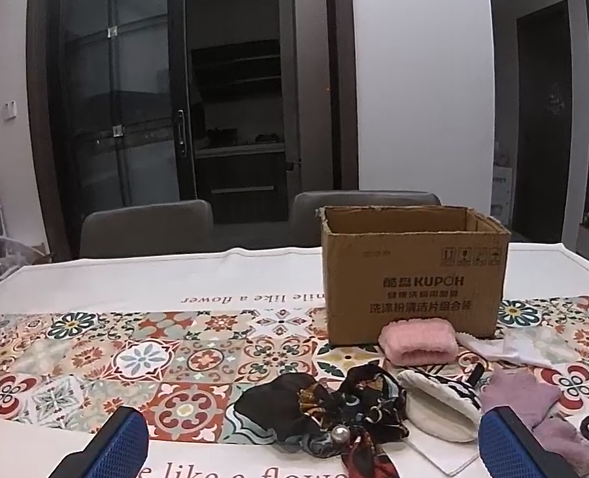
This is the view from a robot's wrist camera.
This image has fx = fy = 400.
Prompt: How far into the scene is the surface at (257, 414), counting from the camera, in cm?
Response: 34.6 cm

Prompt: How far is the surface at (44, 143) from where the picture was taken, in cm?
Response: 173.7 cm

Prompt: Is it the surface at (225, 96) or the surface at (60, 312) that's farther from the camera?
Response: The surface at (225, 96)

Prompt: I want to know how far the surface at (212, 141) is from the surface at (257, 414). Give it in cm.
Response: 378.3 cm

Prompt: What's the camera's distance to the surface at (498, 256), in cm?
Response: 45.5 cm

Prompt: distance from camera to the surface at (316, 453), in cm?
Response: 32.3 cm

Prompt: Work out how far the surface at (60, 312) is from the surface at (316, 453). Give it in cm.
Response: 57.1 cm

